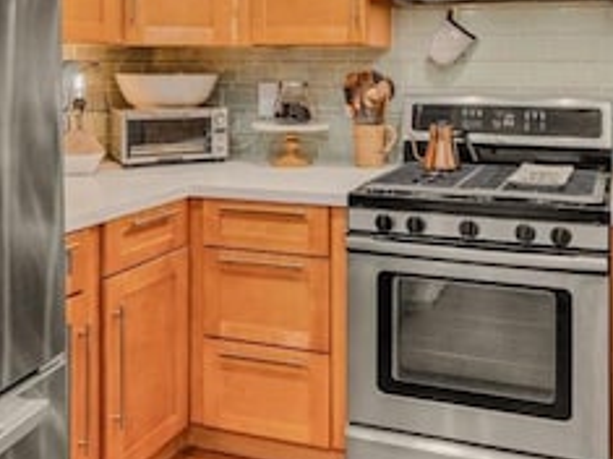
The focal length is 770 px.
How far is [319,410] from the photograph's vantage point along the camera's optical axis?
254cm

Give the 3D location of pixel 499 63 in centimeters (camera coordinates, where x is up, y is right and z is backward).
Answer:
(61, 71, -270)

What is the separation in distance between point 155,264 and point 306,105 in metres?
0.91

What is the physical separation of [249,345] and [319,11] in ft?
3.82

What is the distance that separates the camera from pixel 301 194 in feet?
7.96

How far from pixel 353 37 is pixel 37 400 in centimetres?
158

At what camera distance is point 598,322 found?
2.07m

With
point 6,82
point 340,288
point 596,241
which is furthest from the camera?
point 340,288

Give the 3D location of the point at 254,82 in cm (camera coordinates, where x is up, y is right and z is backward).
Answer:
(61, -20, -314)

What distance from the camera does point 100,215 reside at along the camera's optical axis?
2.18 metres

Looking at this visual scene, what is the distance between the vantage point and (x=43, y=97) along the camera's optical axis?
153cm

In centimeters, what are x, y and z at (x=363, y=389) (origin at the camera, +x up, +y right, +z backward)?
(-48, 19, -243)

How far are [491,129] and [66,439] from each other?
167 cm

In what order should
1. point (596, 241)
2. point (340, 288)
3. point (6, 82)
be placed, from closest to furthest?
point (6, 82) < point (596, 241) < point (340, 288)

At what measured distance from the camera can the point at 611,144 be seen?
2517 mm

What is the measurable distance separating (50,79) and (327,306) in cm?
120

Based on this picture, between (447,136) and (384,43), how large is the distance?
1.51ft

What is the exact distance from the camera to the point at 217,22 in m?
2.80

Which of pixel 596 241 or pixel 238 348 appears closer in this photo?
pixel 596 241

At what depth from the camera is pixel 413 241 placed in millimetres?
2283

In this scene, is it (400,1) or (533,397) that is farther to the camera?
(400,1)

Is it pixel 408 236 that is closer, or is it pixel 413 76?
pixel 408 236

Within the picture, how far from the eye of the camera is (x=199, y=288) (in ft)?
8.66
